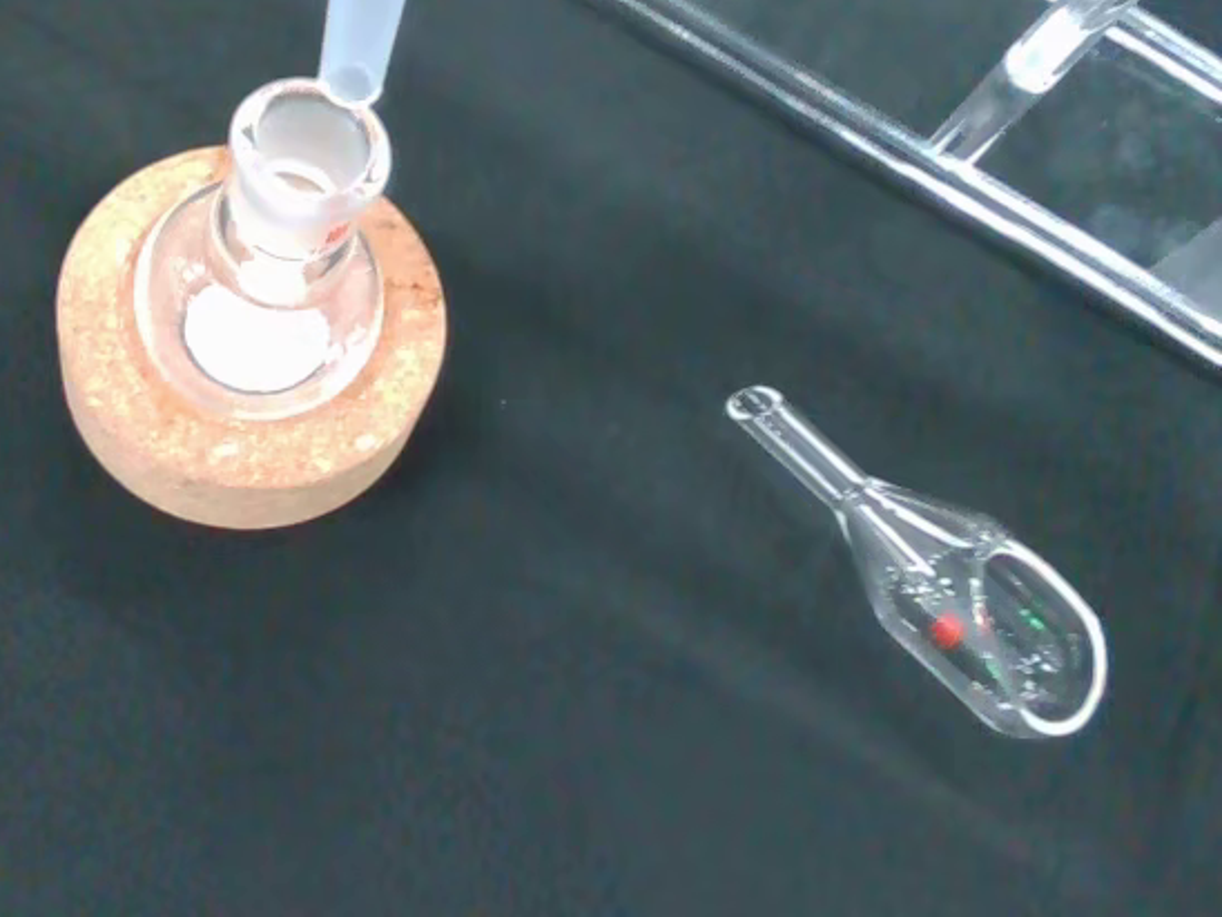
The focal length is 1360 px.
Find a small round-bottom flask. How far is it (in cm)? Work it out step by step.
Location: (257, 291)
Endpoints: (145, 243), (372, 253)
Size in pixels = sqrt((372 - 145)^2 + (253 - 243)^2) = 227 px
Physical size ≈ 4.5 cm
Depth = focal length * physical size / size in pixels = 1360 * 4.5 / 227 = 27.0 cm
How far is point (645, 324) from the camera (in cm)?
34.1
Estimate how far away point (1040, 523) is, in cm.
35.0
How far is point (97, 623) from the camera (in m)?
0.278
